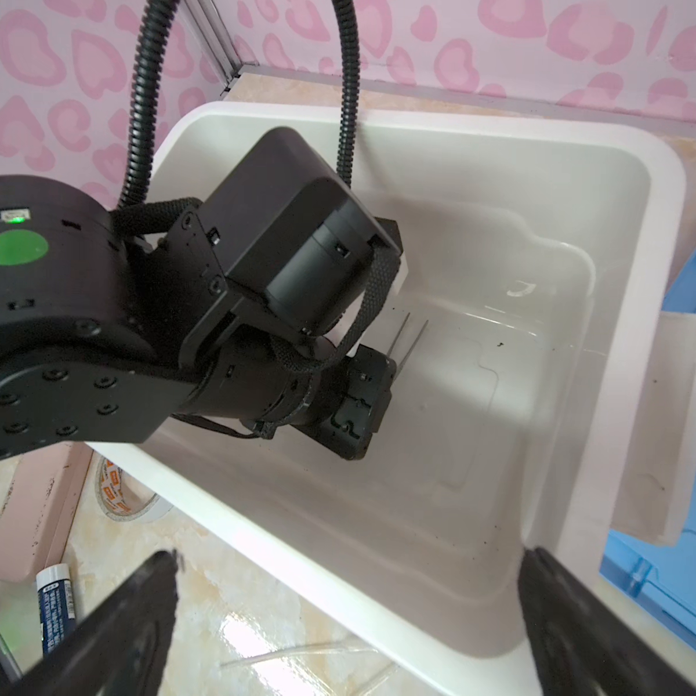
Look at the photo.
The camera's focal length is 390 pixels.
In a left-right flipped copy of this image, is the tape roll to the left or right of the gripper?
right
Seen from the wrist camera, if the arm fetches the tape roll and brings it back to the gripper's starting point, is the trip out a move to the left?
yes
